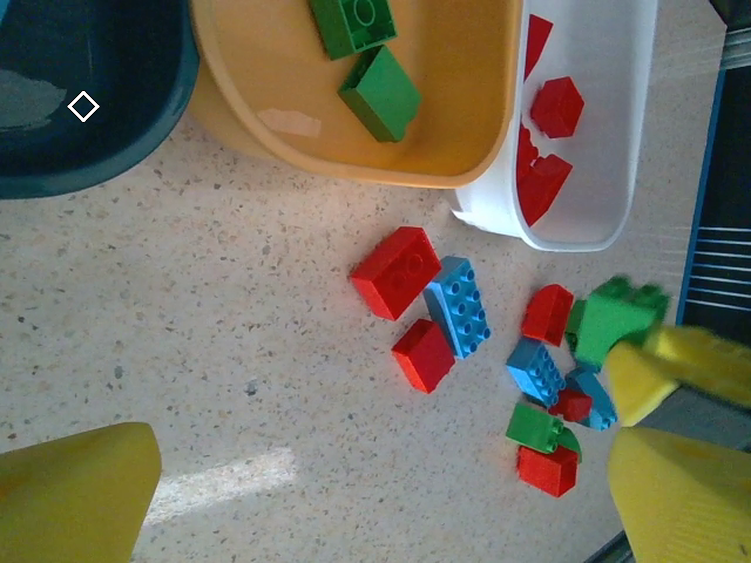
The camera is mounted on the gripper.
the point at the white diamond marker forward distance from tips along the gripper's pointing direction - 10.9 cm
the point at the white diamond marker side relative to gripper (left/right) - left
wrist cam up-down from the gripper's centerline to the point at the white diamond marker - 5.4 cm up
